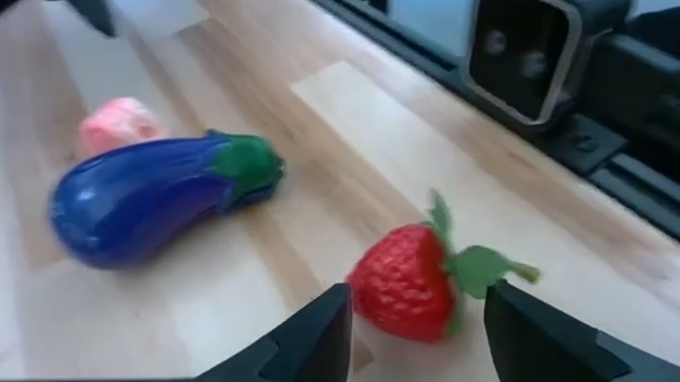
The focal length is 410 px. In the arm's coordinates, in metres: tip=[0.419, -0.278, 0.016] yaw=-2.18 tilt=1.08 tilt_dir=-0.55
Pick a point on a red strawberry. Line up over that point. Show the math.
Red strawberry: pixel (401, 281)
Spot straight below the gripper: (415, 298)
Error right in the image ≈ -0.003 m
Error up in the image ≈ 0.003 m
Image right, in the arm's axes = (cos(yaw), sin(yaw)) = (cos(-2.18), sin(-2.18)) = (-0.572, -0.820)
Image up, in the arm's axes = (-sin(yaw), cos(yaw)) = (0.820, -0.572)
Move = error right × image right + error up × image up = -0.003 × (-0.572, -0.820) + 0.003 × (0.820, -0.572) = (0.004, 0.001) m
New position = tip + move = (0.419, -0.278) + (0.004, 0.001) = (0.423, -0.277) m
Distance to move = √(0.004² + 0.001²) = 0.004 m
Lined up already (within 0.02 m)? 0.004 < 0.02, so yes
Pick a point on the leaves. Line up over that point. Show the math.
Leaves: pixel (478, 264)
Spot straight below the gripper: (415, 298)
Error right in the image ≈ 0.018 m
Error up in the image ≈ 0.010 m
Image right, in the arm's axes = (cos(yaw), sin(yaw)) = (cos(-2.18), sin(-2.18)) = (-0.572, -0.820)
Image up, in the arm's axes = (-sin(yaw), cos(yaw)) = (0.820, -0.572)
Move = error right × image right + error up × image up = 0.018 × (-0.572, -0.820) + 0.010 × (0.820, -0.572) = (-0.002, -0.020) m
New position = tip + move = (0.419, -0.278) + (-0.002, -0.020) = (0.417, -0.298) m
Distance to move = √((-0.002)² + (-0.020)²) = 0.02010 m
Lined up already (within 0.02 m)? 0.02010 ≥ 0.02, so no
